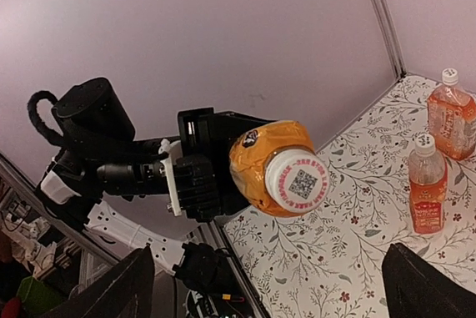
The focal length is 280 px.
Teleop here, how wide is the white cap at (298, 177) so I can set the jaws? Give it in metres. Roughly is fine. The white cap at (298, 177) is approximately 0.03 metres in width.
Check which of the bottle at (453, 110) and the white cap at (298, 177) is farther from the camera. Measured from the camera, the farther of the bottle at (453, 110) and the white cap at (298, 177) is the bottle.
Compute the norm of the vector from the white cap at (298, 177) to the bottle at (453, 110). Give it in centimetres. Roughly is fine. The bottle at (453, 110) lies at a distance from the white cap at (298, 177) of about 47 centimetres.
